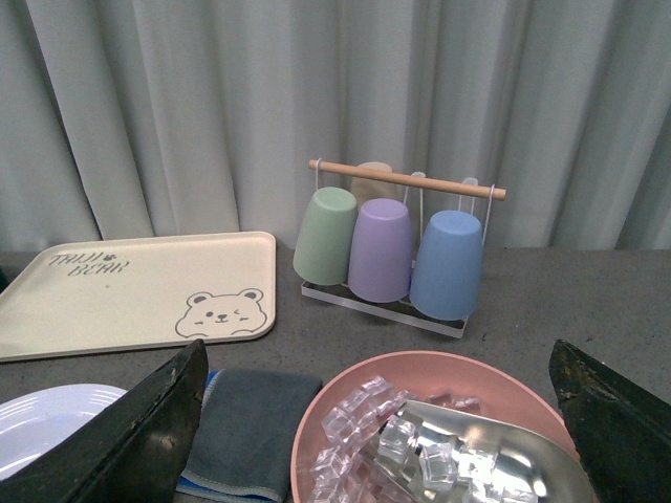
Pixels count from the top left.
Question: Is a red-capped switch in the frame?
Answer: no

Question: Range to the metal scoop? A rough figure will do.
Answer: 29 cm

